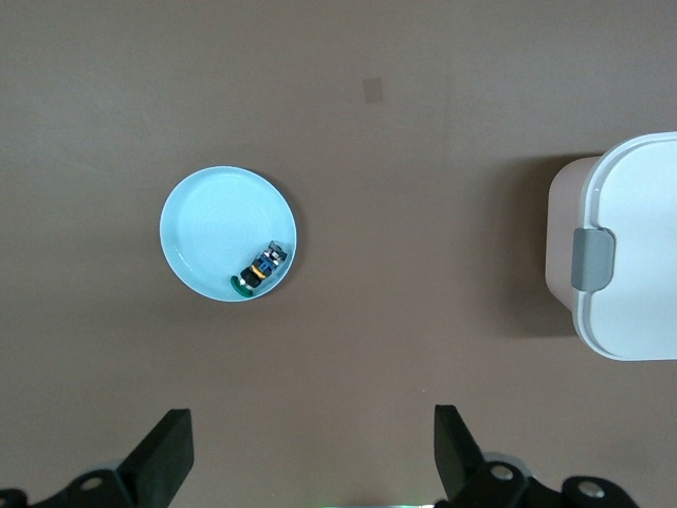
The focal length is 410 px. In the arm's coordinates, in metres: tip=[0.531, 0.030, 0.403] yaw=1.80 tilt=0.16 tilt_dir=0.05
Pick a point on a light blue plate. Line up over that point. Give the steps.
Light blue plate: at (224, 214)
Going straight down, the gripper lands at: (342, 230)
Offset right in the image ≈ -0.160 m
Offset up in the image ≈ 0.025 m
Image right, in the arm's axes = (cos(yaw), sin(yaw)) = (cos(1.80), sin(1.80)) = (-0.227, 0.974)
Image up, in the arm's axes = (-sin(yaw), cos(yaw)) = (-0.974, -0.227)
Move = offset right × image right + offset up × image up = -0.160 × (-0.227, 0.974) + 0.025 × (-0.974, -0.227) = (0.012, -0.162) m
Target = tip + move = (0.531, 0.030) + (0.012, -0.162) = (0.543, -0.132) m
Length of the move = √(0.012² + (-0.162)²) = 0.162 m
Lined up to begin with (within 0.02 m)? 0.162 ≥ 0.02, so no
